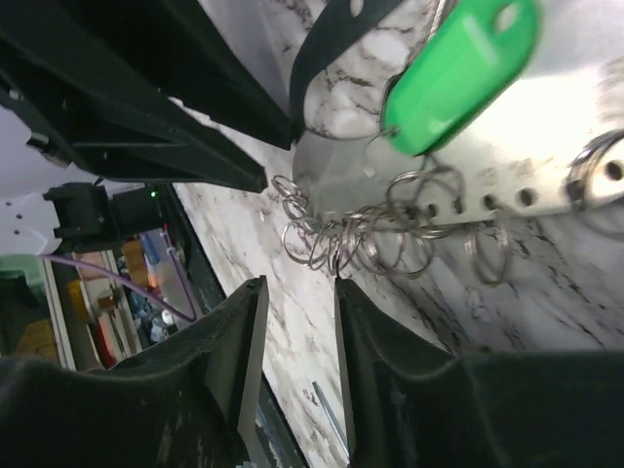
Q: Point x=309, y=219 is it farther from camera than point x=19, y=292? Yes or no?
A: No
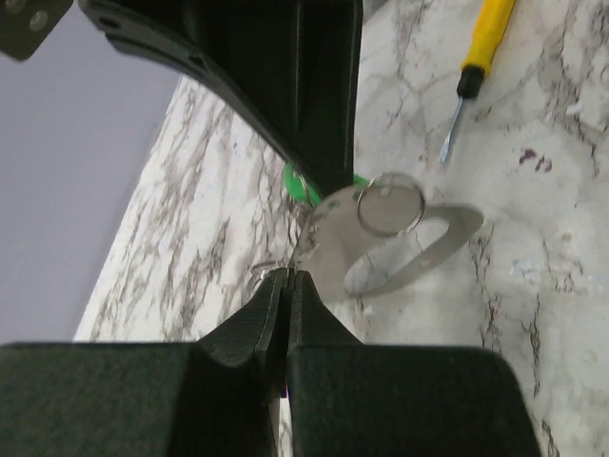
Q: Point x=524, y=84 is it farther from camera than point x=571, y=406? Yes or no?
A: Yes
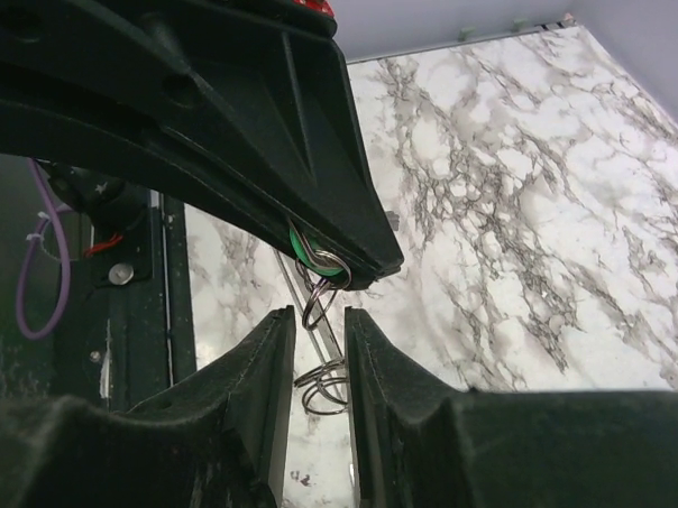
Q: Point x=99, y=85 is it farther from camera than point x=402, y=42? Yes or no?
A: No
